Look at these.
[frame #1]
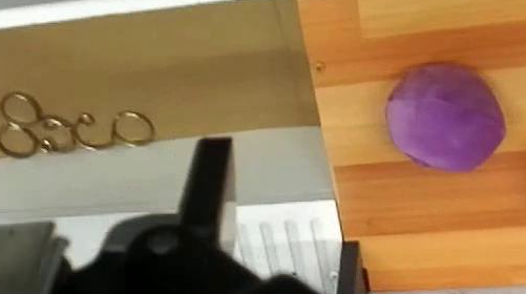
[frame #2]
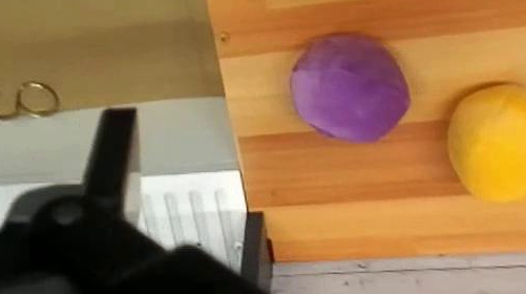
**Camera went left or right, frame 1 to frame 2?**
right

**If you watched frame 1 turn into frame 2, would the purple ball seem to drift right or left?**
left

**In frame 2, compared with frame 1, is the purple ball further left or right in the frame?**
left

